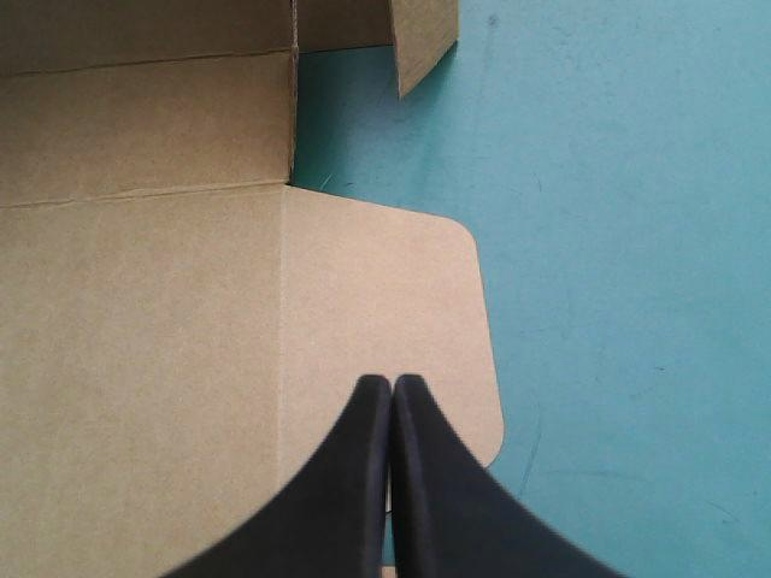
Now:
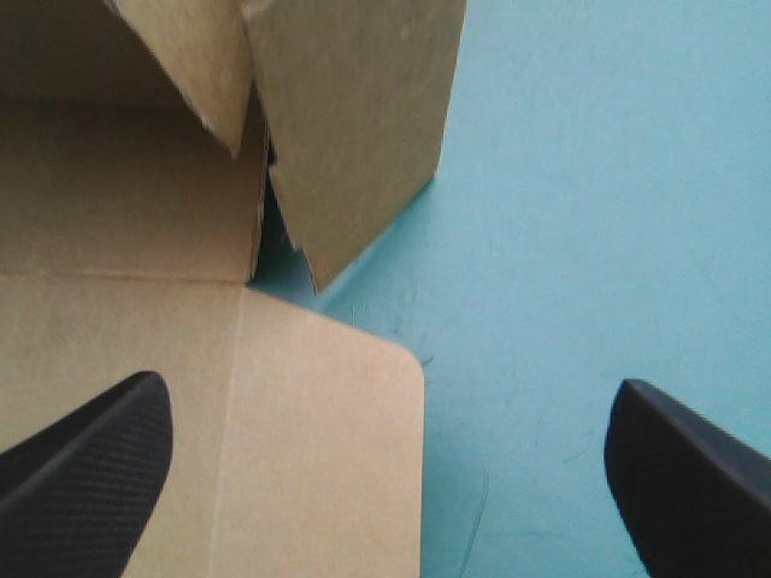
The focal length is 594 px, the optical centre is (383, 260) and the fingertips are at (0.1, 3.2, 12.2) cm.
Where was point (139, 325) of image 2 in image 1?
[185, 230]
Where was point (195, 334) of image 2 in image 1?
[241, 230]
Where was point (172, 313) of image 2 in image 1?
[217, 216]
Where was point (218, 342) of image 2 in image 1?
[265, 235]
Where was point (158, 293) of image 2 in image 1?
[202, 201]
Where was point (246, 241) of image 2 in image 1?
[282, 147]
